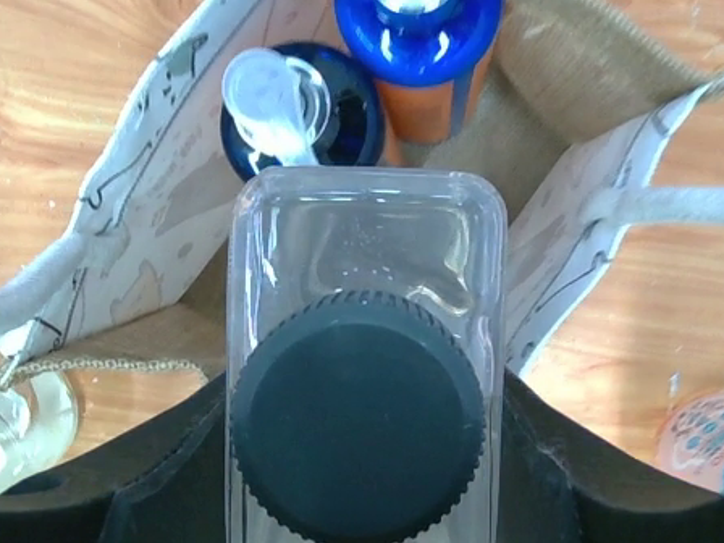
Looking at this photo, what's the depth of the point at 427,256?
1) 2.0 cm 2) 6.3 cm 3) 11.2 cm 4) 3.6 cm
3

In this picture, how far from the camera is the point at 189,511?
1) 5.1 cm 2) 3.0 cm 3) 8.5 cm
3

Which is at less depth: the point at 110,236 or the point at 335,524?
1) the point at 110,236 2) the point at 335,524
2

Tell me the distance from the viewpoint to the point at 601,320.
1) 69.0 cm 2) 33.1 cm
2

